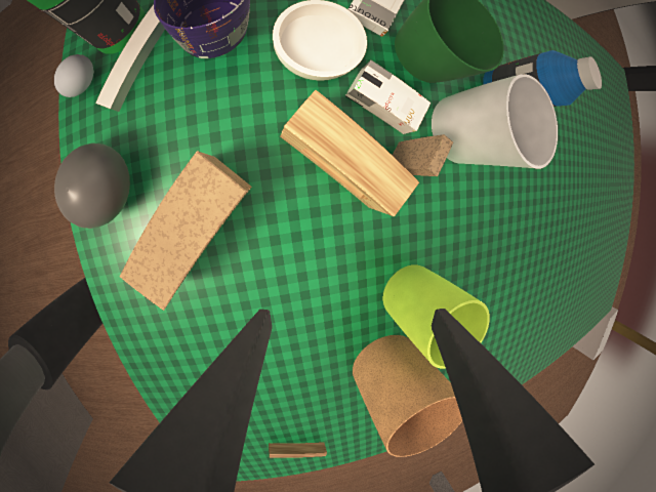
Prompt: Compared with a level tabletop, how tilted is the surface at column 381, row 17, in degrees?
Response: Around 1 degree.

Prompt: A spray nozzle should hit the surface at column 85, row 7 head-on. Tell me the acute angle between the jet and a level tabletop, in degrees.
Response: Around 0 degrees.

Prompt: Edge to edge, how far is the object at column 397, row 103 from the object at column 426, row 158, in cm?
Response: Around 1 centimeter.

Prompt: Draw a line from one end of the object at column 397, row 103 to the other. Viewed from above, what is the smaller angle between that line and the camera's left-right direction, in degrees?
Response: Around 28 degrees.

